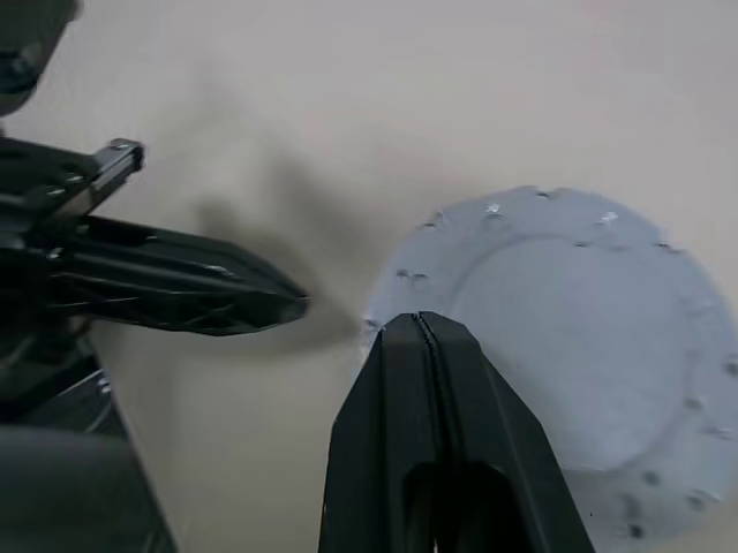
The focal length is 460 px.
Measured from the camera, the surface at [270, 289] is 15.1 cm away.
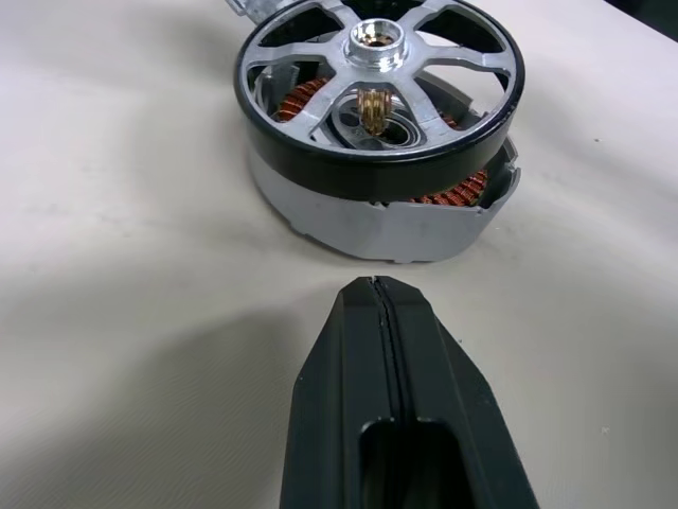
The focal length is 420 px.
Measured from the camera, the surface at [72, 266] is 10.6 cm away.
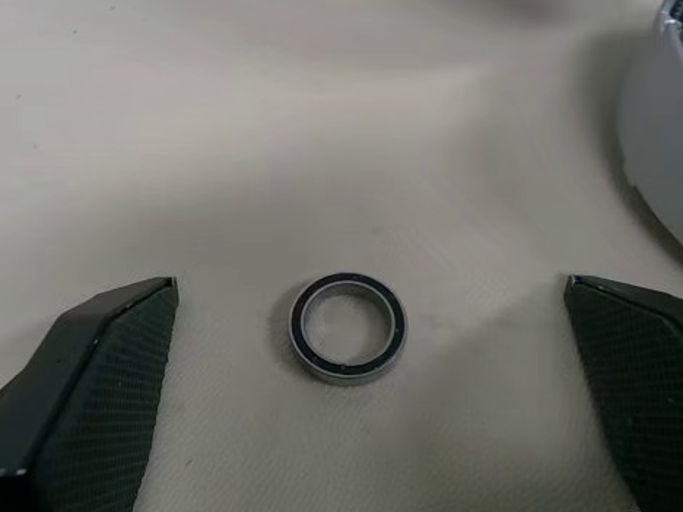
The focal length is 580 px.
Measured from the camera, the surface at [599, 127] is 12.3 cm away.
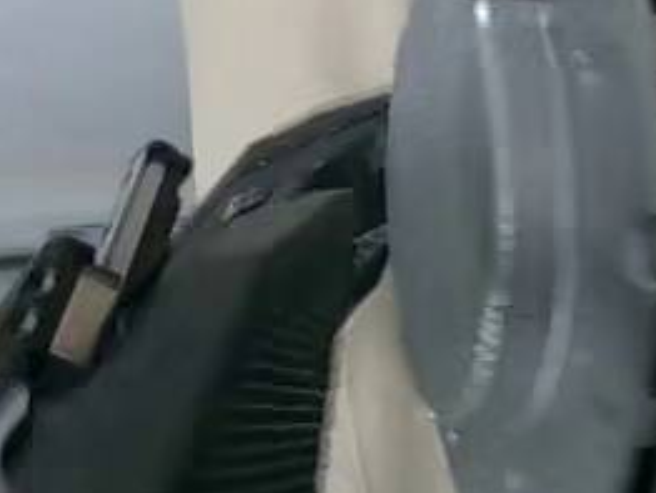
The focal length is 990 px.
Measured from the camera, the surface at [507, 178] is 9.1 cm away.
